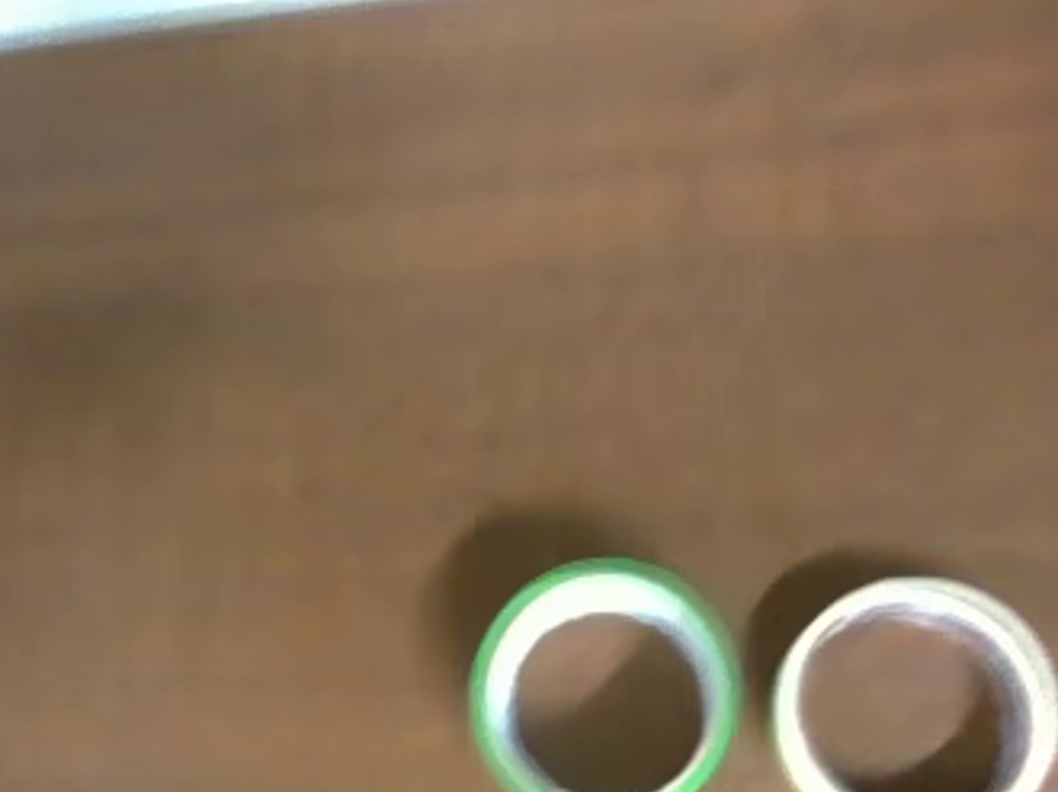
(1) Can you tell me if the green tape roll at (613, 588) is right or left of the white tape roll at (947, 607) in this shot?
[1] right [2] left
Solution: [2] left
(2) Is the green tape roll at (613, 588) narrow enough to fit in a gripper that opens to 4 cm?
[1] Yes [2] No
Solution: [2] No
